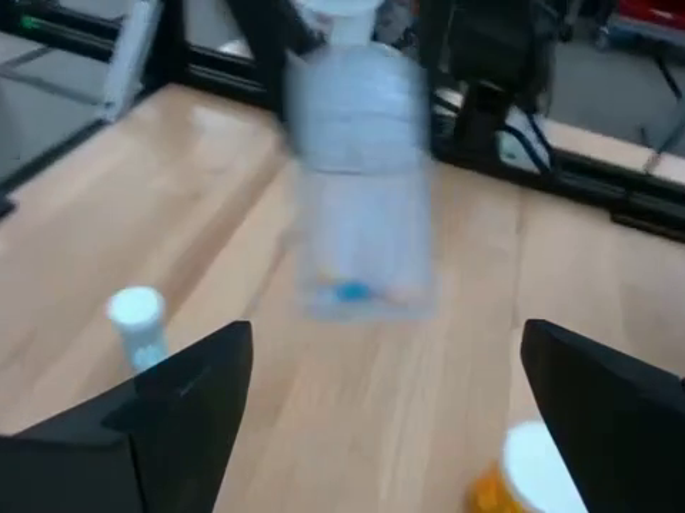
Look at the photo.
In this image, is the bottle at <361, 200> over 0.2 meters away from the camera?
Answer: Nope.
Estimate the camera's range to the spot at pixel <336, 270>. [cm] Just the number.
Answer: 10.3
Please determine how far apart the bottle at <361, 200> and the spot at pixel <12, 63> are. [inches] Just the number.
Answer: 110.1
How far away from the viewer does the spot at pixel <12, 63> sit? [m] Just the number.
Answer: 2.205
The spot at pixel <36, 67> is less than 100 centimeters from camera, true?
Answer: Nope.
